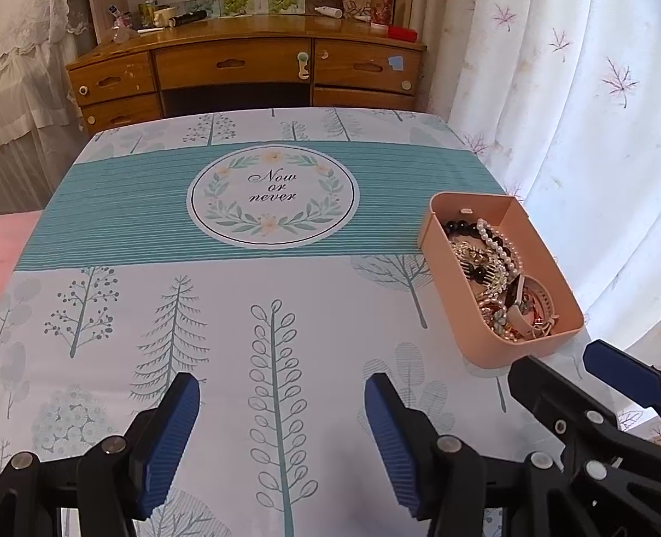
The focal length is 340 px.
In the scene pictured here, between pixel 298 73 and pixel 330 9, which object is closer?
pixel 298 73

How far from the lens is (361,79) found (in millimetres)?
949

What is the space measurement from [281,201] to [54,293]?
0.277m

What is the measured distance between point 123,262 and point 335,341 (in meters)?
0.230

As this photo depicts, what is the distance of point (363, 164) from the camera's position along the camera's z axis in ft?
1.465

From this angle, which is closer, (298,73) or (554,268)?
(554,268)

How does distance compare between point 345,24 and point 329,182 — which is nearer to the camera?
point 329,182

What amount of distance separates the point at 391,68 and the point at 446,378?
0.984 meters

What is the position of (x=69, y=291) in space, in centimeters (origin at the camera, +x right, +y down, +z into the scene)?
(-26.7, 2.0, 26.9)

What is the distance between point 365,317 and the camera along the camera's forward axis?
11.32 inches

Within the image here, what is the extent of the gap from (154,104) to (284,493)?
117.3 centimetres

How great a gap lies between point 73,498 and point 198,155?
463mm

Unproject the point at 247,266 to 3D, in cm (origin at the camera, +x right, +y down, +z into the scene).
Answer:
(-7.9, -0.3, 31.2)

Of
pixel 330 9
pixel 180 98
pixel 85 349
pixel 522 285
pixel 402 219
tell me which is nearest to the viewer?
pixel 85 349

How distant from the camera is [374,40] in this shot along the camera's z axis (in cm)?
84.9

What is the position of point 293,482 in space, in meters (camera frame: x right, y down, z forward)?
(-0.021, 0.145, 0.195)

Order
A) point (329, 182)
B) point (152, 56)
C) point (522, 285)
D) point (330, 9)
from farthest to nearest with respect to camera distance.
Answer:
point (330, 9) → point (152, 56) → point (329, 182) → point (522, 285)

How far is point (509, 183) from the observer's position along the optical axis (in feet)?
2.063

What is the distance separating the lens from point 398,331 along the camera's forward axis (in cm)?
28.2

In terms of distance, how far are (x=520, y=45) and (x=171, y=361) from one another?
75.4 centimetres

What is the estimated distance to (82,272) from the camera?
28.7cm

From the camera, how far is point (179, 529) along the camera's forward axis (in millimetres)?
159

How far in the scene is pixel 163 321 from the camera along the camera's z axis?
0.263 metres
